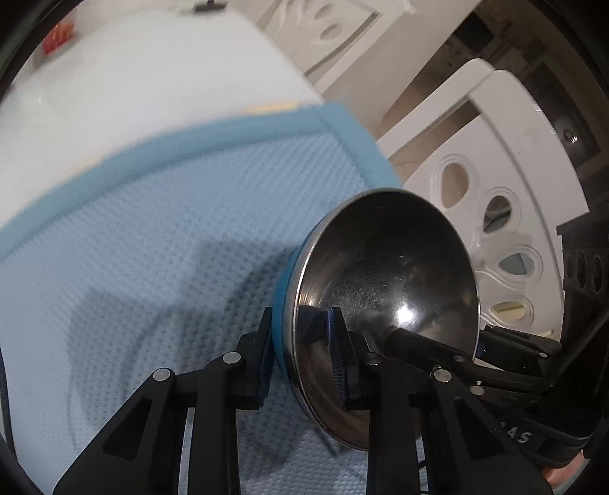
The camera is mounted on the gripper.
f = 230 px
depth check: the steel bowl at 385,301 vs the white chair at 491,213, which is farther The white chair, I'd say.
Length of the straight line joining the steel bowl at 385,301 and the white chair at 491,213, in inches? I get 7 inches.
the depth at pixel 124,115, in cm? Looks like 15 centimetres.
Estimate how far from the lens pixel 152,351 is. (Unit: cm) 11 centimetres from the camera.
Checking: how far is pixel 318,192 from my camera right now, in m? Looks like 0.17 metres.
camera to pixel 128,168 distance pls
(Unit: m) I'd estimate 0.13 metres.
